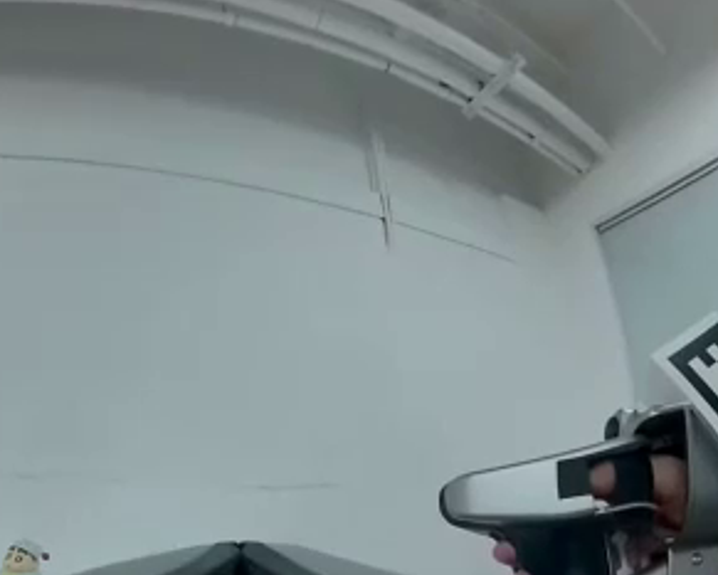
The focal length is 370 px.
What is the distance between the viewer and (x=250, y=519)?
0.929 meters

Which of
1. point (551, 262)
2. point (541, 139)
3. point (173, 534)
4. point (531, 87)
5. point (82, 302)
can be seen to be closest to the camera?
point (173, 534)

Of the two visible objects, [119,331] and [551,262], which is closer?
[119,331]

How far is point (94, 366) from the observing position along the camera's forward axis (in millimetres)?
868

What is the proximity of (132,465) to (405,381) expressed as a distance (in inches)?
40.15

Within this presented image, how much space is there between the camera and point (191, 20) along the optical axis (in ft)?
5.768

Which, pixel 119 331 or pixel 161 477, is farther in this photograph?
pixel 119 331

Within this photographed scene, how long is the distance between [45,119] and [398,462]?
1894mm

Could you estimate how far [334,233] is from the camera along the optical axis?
154.2cm

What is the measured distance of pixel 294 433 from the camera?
1118 millimetres

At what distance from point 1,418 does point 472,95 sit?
7.451ft

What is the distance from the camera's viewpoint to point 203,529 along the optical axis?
2.771 feet

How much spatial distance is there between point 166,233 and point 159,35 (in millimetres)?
1235

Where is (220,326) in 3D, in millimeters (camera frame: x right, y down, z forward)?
(-435, 119, 1131)

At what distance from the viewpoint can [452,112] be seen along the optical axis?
2.538 m

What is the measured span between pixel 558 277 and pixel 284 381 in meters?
1.947

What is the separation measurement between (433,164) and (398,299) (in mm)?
933

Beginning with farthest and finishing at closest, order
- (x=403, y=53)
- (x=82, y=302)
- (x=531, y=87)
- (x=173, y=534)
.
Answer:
(x=531, y=87) > (x=403, y=53) > (x=82, y=302) > (x=173, y=534)

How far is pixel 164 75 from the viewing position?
148.0 cm

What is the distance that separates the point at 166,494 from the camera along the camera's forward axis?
0.832m

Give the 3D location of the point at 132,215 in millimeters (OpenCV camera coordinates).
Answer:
(-749, -276, 1124)

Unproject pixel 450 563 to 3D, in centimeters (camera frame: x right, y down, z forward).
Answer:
(41.7, 102.1, 123.4)
